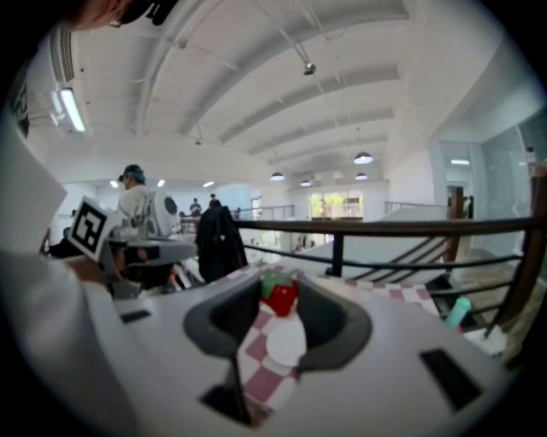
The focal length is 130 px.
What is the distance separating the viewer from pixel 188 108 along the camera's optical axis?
2275 mm

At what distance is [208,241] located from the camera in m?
0.919

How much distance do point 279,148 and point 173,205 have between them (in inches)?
204.57

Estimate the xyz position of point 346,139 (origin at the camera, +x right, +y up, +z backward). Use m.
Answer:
(2.743, 2.983, -4.243)

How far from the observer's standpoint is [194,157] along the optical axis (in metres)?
3.673

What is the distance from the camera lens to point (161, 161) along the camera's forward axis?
2915 mm

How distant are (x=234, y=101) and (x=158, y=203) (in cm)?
316.7

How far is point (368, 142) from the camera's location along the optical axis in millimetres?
3917

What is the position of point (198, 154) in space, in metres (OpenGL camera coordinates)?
(-2.649, 2.109, -3.766)

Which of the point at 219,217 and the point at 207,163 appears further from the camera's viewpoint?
the point at 207,163

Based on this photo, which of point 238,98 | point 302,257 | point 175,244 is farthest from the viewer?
point 238,98

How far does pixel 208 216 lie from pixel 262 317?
0.861 meters

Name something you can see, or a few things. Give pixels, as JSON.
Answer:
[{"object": "plate", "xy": [286, 345]}, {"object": "red strawberry", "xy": [279, 295]}]

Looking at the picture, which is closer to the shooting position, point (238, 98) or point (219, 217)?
point (219, 217)

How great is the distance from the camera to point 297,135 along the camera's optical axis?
4160mm

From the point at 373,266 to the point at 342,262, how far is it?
16.9cm

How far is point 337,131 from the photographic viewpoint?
3.707m

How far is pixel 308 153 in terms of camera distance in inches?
210.46
